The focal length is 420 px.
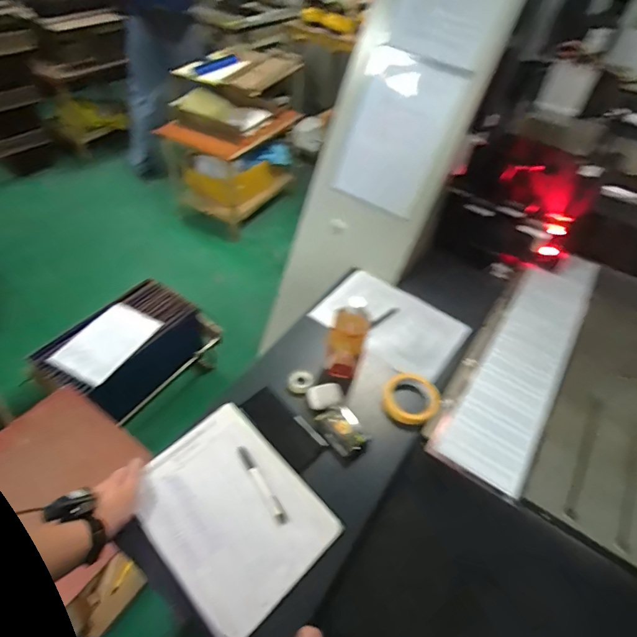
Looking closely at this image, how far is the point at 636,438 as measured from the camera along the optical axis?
78.3 centimetres

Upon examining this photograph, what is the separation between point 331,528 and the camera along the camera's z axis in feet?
2.05

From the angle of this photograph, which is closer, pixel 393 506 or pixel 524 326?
pixel 393 506

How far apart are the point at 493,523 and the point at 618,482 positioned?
0.27 meters

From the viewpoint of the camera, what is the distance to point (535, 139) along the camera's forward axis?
0.94m

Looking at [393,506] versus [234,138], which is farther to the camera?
[234,138]

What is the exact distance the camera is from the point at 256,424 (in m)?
0.74

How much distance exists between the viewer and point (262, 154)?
7.676ft

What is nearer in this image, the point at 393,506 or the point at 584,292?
the point at 393,506

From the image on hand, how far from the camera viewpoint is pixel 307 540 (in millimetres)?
611

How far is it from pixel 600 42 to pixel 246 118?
1768 millimetres

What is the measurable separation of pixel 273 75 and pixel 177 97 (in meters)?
0.52

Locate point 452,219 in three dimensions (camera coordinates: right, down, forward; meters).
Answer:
(0.345, -0.254, 1.072)

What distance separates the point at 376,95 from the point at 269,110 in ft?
4.83

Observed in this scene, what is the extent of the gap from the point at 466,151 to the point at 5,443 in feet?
4.05

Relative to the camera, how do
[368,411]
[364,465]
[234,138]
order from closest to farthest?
[364,465], [368,411], [234,138]

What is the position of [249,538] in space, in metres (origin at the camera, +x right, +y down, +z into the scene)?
(-0.100, 0.319, 0.606)

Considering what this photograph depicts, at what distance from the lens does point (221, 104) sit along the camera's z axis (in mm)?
2189

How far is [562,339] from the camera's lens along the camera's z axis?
0.92 meters

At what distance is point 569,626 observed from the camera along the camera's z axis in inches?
21.18

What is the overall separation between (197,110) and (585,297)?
203.1cm

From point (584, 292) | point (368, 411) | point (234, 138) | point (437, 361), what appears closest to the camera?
point (368, 411)

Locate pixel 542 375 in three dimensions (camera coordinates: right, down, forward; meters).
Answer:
(0.457, 0.116, 0.850)
